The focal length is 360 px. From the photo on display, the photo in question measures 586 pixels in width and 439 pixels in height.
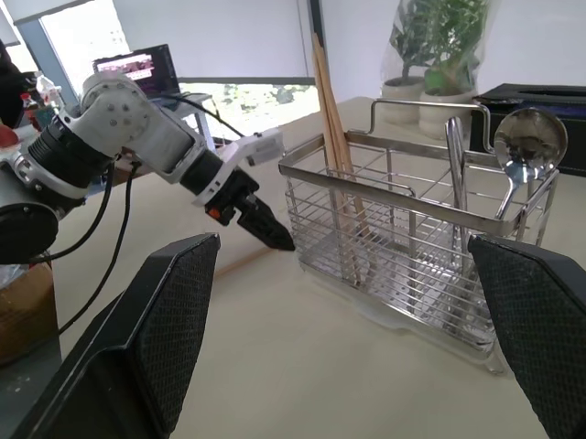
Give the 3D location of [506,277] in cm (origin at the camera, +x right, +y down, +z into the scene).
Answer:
(5.1, 1.3, 8.4)

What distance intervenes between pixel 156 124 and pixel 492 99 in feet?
1.570

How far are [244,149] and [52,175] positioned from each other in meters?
0.170

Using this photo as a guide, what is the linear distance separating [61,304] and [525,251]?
471mm

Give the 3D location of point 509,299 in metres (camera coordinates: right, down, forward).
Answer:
(0.050, 0.018, 0.082)

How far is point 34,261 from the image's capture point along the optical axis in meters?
0.325

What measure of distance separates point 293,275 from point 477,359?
0.190 m

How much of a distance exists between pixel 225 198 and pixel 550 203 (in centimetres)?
26.8

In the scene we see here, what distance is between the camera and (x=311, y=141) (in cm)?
34.2

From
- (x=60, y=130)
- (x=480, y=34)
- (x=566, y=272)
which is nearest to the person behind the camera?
(x=566, y=272)

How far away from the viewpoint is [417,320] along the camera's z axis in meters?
0.306

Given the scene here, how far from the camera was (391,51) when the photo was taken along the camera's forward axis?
73.8cm

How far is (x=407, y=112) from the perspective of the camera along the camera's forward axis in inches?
28.68

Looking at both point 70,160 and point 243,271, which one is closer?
point 70,160

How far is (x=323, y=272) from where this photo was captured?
1.243 feet

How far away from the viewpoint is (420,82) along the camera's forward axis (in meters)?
0.684

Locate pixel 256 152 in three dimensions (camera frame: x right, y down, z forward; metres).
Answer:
(-0.033, -0.070, 0.374)

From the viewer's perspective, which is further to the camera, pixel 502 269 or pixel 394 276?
pixel 394 276

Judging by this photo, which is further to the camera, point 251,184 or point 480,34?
point 480,34

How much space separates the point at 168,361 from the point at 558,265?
0.257 feet

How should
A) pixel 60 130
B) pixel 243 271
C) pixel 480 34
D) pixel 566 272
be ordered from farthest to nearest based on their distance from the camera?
pixel 480 34 → pixel 243 271 → pixel 60 130 → pixel 566 272

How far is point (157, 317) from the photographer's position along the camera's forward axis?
64 millimetres

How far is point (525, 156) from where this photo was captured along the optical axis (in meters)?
0.247
